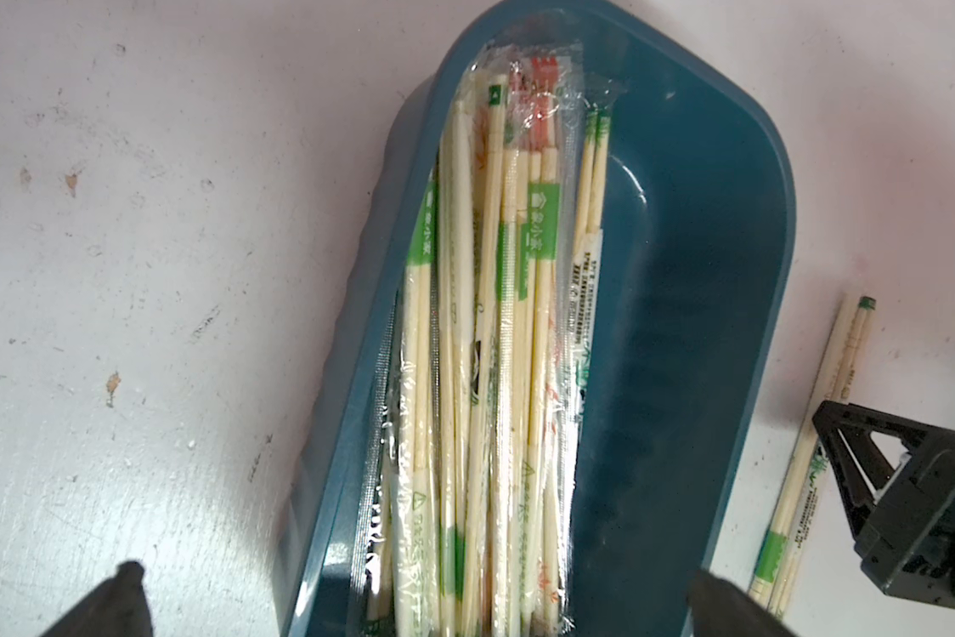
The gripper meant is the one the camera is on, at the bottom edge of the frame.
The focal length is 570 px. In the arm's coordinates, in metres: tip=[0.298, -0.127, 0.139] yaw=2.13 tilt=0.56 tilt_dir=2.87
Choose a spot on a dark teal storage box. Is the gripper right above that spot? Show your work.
Dark teal storage box: pixel (699, 182)
Where the gripper would land: (263, 404)
Offset right in the picture ≈ 0.180 m
Offset up in the picture ≈ 0.078 m
Picture right, in the arm's axes = (cos(yaw), sin(yaw)) = (cos(2.13), sin(2.13)) = (-0.531, 0.848)
Picture up, in the arm's axes = (-sin(yaw), cos(yaw)) = (-0.848, -0.531)
Move = offset right × picture right + offset up × picture up = 0.180 × (-0.531, 0.848) + 0.078 × (-0.848, -0.531) = (-0.162, 0.111) m
Target = tip + move = (0.298, -0.127) + (-0.162, 0.111) = (0.136, -0.016) m
Length of the move = √((-0.162)² + 0.111²) = 0.196 m
Lined up (within 0.02 m)? 0.196 ≥ 0.02, so no
